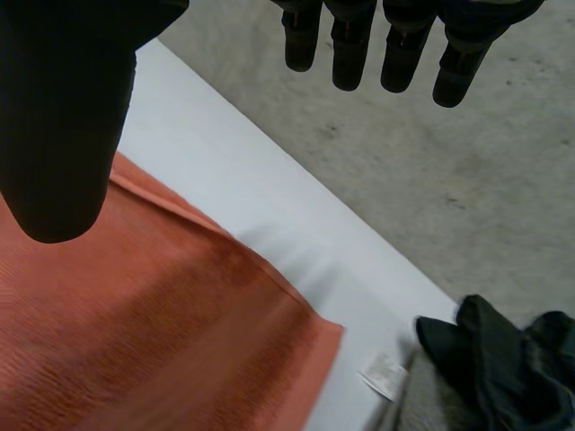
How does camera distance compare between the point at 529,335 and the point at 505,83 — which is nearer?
the point at 529,335

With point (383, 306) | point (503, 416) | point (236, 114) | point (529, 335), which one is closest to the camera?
point (503, 416)

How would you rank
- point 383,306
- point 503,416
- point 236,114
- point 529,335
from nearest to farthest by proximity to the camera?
point 503,416, point 529,335, point 383,306, point 236,114

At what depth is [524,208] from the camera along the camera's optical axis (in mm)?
461

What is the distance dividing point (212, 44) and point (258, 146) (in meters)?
0.216

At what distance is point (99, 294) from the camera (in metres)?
0.191

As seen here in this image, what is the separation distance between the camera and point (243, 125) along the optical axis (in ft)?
1.827

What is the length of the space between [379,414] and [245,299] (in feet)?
0.396

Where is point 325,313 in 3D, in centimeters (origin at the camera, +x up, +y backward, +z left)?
(-8.5, -29.9, -3.5)

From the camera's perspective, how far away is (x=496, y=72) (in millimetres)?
441

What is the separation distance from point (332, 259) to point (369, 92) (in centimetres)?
26.6

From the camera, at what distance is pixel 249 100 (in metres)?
0.589

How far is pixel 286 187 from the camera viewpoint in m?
0.466

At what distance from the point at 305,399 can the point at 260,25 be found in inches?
20.92

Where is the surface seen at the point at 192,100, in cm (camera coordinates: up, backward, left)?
(16.4, -51.5, 13.3)

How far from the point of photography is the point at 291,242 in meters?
0.362

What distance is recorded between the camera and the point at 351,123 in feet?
1.737

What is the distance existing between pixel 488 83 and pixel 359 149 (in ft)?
0.603

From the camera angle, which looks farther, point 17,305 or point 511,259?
point 511,259

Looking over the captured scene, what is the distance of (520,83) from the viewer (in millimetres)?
433

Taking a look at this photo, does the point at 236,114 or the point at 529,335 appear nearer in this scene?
the point at 529,335

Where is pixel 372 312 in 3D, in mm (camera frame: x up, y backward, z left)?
(-97, -341, -85)

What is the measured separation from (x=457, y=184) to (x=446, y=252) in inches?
3.98
